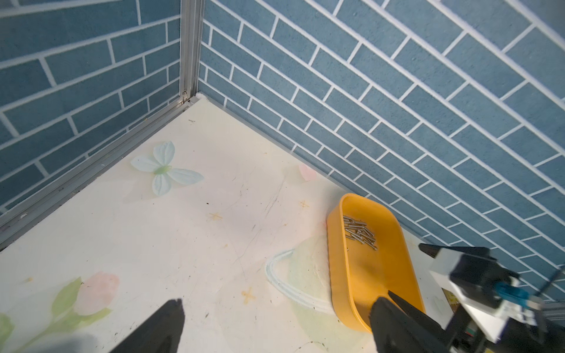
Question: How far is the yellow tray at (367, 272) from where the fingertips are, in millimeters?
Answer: 403 mm

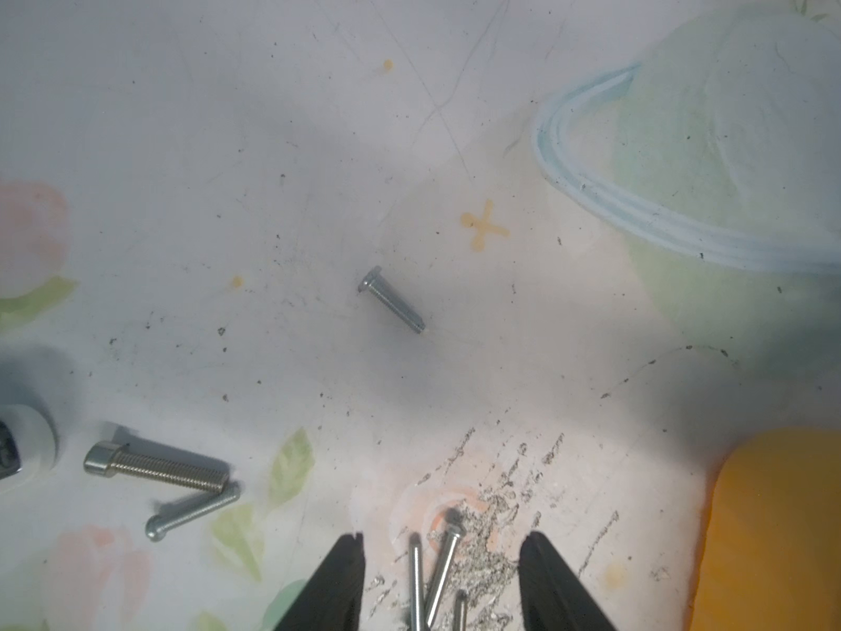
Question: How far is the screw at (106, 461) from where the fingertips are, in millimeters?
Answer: 131 mm

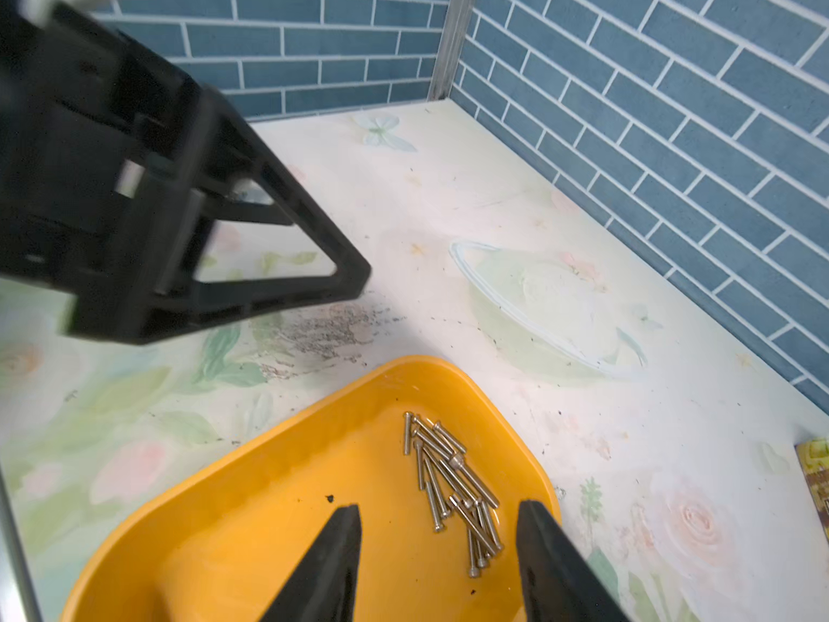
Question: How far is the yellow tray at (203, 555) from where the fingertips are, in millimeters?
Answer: 218 mm

